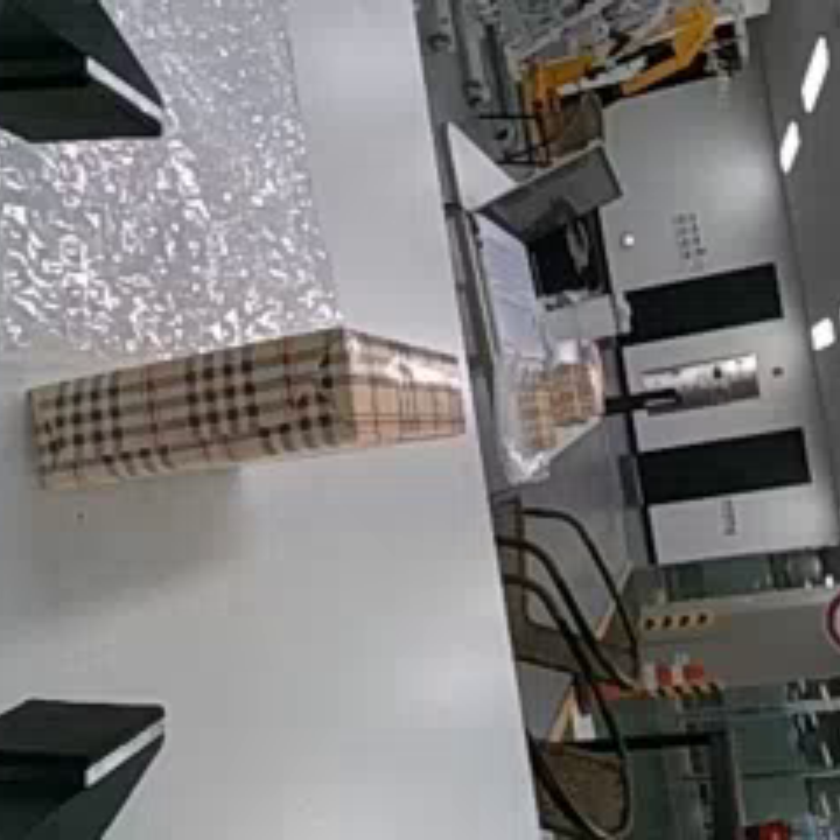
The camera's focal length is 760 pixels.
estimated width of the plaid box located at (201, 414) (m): 0.032
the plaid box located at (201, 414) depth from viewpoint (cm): 21.6
